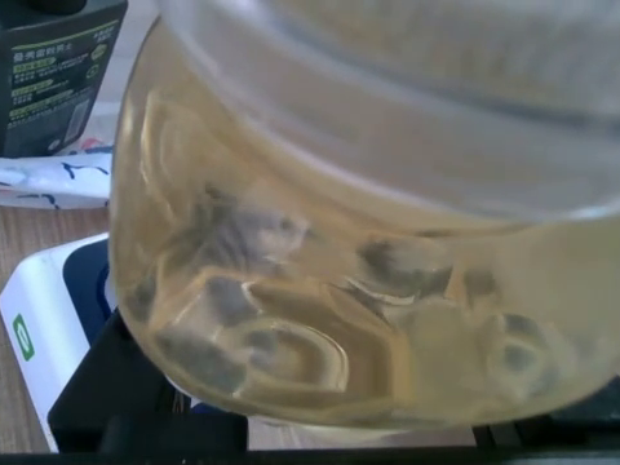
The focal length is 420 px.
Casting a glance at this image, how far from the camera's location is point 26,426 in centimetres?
17.4

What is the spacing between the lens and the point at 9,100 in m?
0.160

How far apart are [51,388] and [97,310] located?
35 mm

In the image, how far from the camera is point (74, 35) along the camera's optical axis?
16.0cm

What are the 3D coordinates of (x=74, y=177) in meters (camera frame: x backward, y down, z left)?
(-0.172, -0.023, 0.100)

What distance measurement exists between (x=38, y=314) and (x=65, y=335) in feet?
0.047

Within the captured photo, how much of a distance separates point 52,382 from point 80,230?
0.089 meters

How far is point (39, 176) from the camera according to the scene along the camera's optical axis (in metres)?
0.162

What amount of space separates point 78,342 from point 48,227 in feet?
0.286

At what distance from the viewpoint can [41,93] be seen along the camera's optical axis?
0.172 m

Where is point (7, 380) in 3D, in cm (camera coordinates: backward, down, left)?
(-17.6, 6.6, 13.4)

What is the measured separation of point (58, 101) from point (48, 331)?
4.17 inches

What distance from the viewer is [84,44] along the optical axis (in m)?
0.170

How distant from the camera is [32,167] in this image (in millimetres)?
162

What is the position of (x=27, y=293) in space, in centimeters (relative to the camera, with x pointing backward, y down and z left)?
(-15.6, 2.4, 11.1)

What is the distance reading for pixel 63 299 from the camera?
156 mm

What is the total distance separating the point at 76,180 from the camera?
17.2 centimetres
